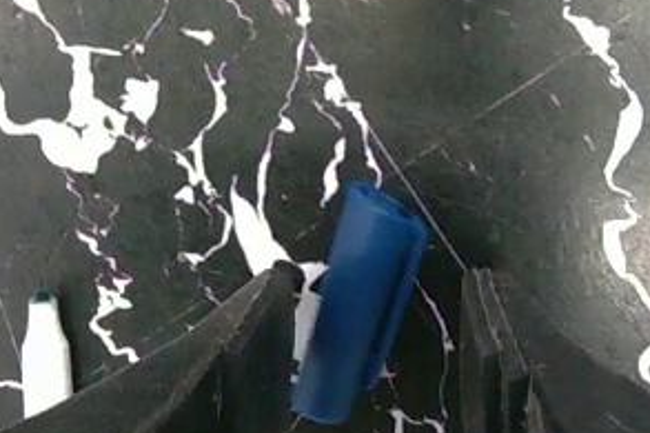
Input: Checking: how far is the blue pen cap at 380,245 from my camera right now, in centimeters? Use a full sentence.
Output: The z-distance from the camera to the blue pen cap at 380,245 is 14 centimeters.
